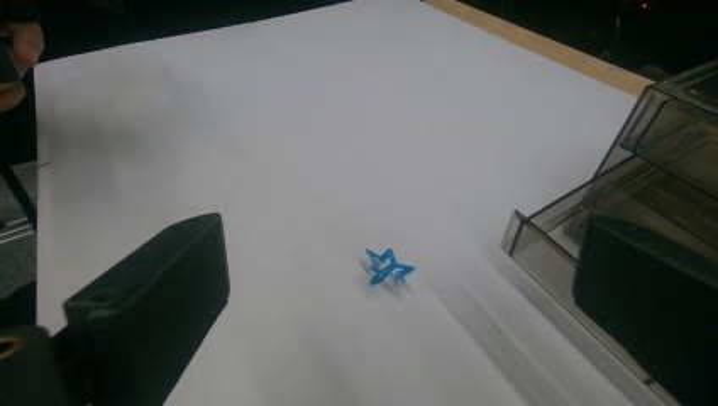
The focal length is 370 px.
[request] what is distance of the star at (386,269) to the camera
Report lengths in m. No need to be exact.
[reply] The depth is 0.22 m.
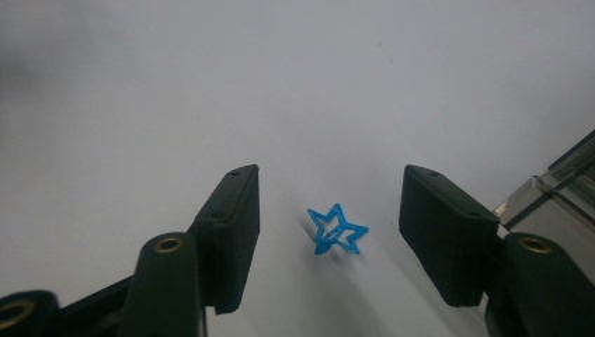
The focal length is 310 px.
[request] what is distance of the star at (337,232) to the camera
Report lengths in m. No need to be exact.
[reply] The depth is 0.15 m.
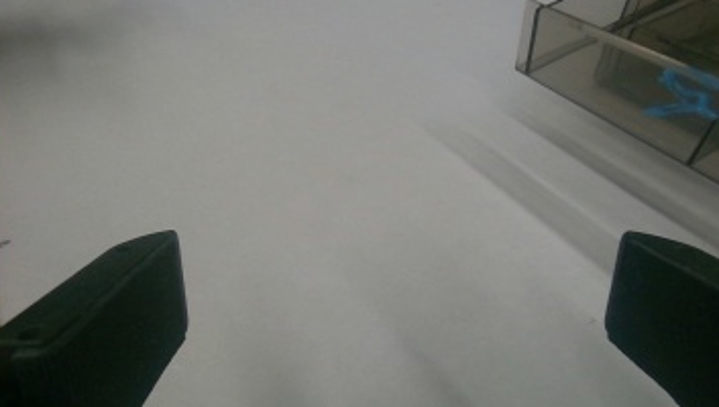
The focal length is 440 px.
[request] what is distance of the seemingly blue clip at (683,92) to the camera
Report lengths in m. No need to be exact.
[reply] The depth is 0.14 m.
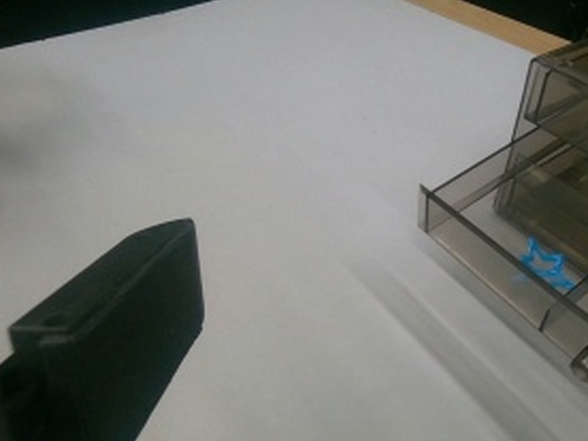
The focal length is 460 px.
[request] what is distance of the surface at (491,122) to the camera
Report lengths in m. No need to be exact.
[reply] The depth is 0.34 m.
